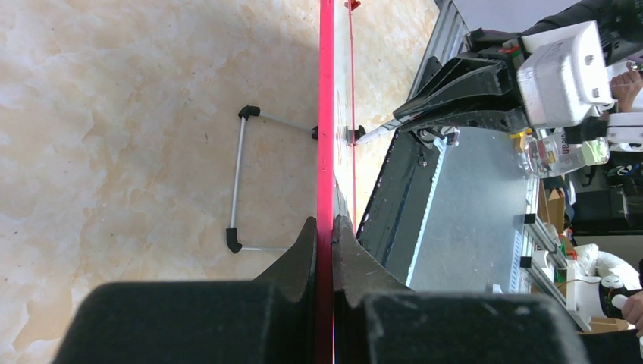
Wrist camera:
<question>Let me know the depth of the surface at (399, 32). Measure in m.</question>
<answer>approximately 0.594 m</answer>
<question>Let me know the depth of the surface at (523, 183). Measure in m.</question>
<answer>approximately 0.890 m</answer>
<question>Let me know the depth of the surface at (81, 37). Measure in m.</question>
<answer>approximately 0.268 m</answer>
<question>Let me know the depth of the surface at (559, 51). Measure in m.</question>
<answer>approximately 0.179 m</answer>
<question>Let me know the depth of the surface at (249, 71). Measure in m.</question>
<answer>approximately 0.370 m</answer>
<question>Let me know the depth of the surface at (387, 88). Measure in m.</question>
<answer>approximately 0.544 m</answer>
